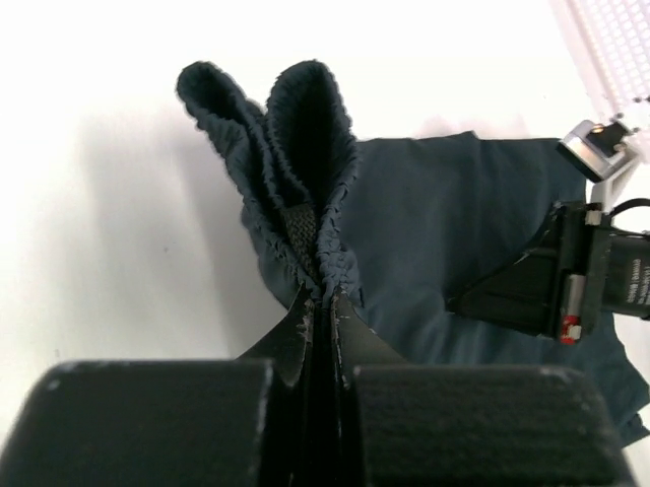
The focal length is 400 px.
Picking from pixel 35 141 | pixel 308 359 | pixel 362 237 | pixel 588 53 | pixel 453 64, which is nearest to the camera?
pixel 308 359

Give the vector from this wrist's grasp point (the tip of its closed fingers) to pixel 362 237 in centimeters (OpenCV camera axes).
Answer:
(3.3, -2.2, 15.4)

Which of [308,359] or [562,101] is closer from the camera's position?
[308,359]

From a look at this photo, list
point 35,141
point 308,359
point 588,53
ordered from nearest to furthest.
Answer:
point 308,359 < point 35,141 < point 588,53

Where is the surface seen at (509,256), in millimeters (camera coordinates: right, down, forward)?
(168, 12, 349)

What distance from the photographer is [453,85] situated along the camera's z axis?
38.2 cm

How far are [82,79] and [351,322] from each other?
0.255 m

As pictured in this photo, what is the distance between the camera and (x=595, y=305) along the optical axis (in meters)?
0.264

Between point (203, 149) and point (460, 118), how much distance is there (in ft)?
0.802

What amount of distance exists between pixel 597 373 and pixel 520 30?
0.377m

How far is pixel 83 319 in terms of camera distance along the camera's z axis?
0.232 metres

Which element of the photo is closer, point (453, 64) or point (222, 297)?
point (222, 297)

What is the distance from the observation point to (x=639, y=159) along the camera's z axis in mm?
273

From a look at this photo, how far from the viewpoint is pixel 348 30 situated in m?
0.346

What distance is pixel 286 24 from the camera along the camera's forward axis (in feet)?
1.060

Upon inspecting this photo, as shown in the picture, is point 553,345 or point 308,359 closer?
point 308,359

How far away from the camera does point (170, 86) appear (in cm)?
27.6

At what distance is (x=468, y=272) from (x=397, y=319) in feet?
0.277

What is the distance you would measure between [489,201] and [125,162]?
298mm

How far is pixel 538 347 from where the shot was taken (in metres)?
0.346

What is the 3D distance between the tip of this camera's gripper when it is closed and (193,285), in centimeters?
13.7

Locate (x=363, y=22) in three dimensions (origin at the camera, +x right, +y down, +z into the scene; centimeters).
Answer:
(3.8, -19.9, 35.4)

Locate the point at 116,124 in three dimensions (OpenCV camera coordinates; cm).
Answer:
(-13.4, -7.8, 25.8)

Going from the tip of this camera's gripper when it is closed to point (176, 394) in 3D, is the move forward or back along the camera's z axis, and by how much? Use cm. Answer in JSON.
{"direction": "back", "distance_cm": 11.7}

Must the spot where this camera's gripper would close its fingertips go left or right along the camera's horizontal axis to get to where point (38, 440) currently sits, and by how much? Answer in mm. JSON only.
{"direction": "left", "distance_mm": 20}

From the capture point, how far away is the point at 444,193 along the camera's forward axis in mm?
341

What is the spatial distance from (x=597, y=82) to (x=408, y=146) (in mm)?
325
